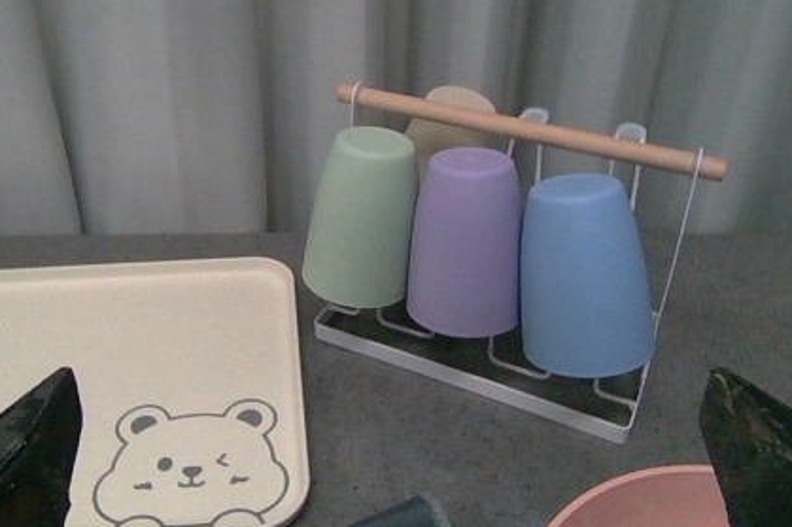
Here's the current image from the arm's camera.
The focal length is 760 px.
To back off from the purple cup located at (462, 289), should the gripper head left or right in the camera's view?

Left.

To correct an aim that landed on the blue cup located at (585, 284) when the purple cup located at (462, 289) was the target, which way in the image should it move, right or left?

Left.

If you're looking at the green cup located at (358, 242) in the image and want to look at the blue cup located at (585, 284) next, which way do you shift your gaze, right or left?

Right.

